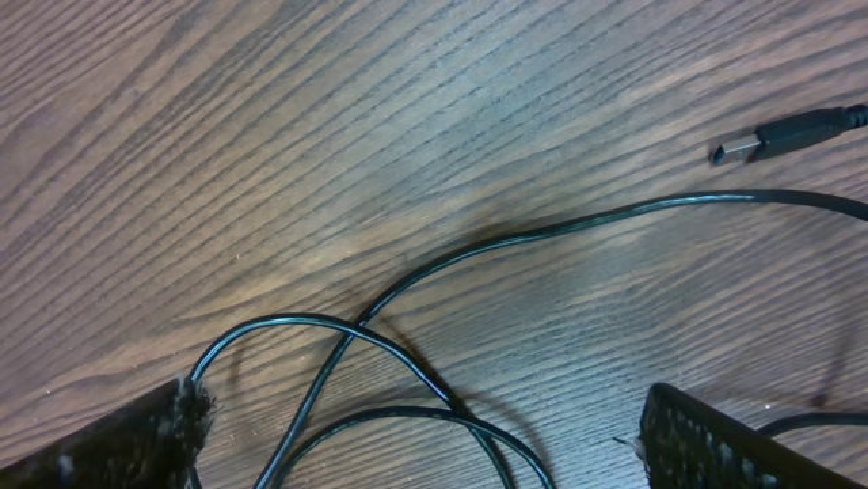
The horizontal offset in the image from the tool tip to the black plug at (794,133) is 13.5 cm right.
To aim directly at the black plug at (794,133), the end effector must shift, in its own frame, up.
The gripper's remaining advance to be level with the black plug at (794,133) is 9.4 cm.
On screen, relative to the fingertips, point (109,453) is lower.
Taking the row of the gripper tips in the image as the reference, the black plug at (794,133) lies above it.
